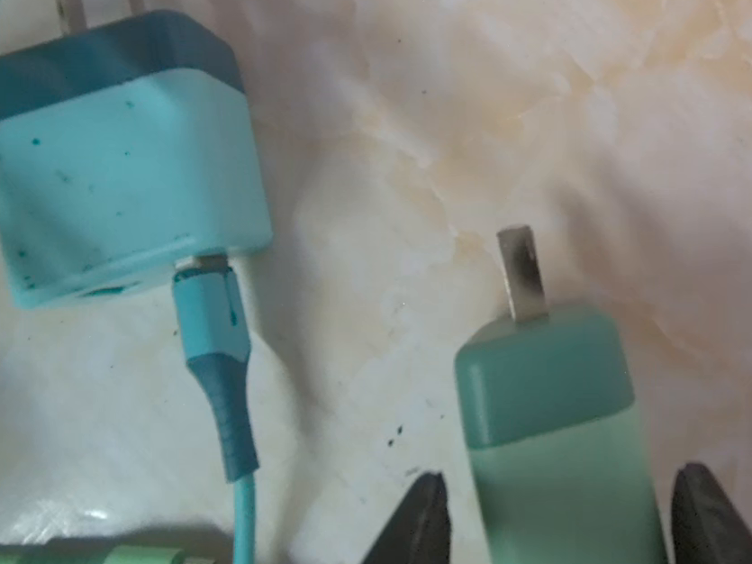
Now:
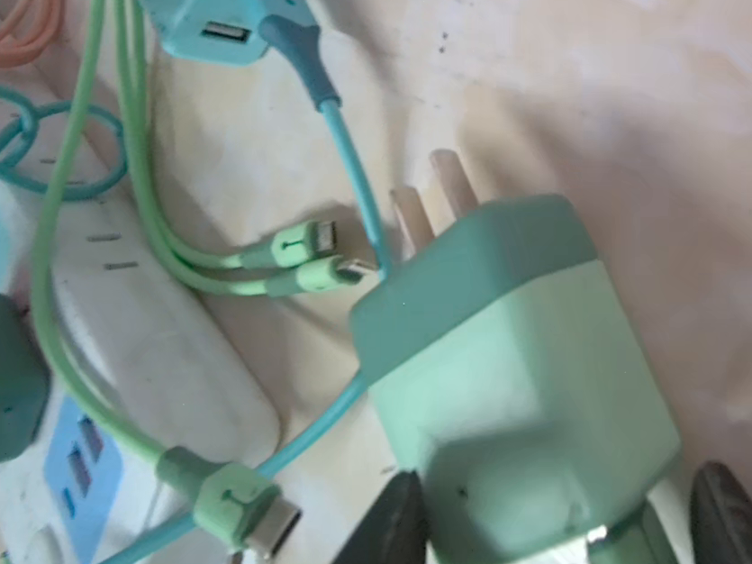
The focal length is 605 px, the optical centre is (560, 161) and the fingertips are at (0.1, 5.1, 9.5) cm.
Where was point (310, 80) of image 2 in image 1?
[232, 440]
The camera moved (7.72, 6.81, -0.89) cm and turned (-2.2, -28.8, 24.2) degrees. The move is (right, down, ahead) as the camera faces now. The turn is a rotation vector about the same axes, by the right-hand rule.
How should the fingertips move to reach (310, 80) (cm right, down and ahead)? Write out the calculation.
Match in image 1: (232, 440)
Lens distortion: small
Without the rotation = (232, 440) rotated by (2.2, 28.8, -24.2) degrees = (678, 430)
Parallax in x = 678 - 310 = 368 px
Pixels from centre = 678 - 560 = 118 px
Depth = (focal length * move right - pixels from centre * move ahead) / parallax = (605 * 7.72 - 118 * (-0.89)) / 368 = (4670.6 - (-105.02)) / 368 = 4775.62 / 368 = 13.0 cm
Right of the camera = (x - centre x) * depth / focal length = (310 - 560) * 13.0 / 605 = -5.4 cm
Down from the camera = (y - centre y) * depth / focal length = (80 - 161) * 13.0 / 605 = -1.7 cm
From the fingertips = (right, down, depth) - fingertips = (-5.4, -1.7, 13.0) - (0.1, 5.1, 9.5) = (-5.5, -6.8, 3.5) cm
Between the fingers? no
